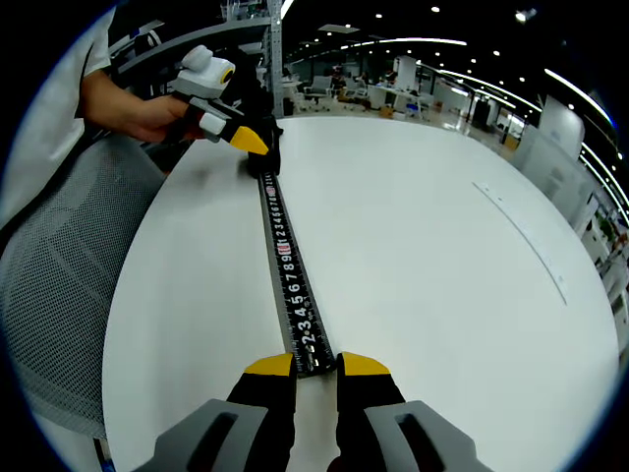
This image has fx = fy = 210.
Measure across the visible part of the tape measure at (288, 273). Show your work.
Physical span ≈ 2.6 cm
Edge pixels: (272, 279), (304, 269)
Apparent span = √((304 - 272)² + (279 - 269)²) = 34 px
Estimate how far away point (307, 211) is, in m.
0.225
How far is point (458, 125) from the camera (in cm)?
346.0
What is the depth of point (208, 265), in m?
0.169
